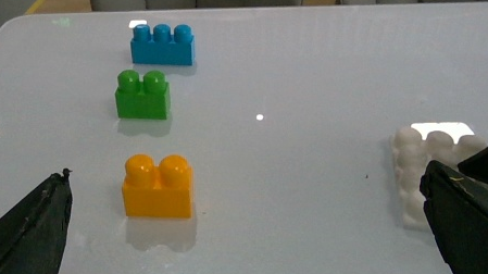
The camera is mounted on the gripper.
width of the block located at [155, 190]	6.4 cm
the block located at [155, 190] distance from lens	40.2 cm
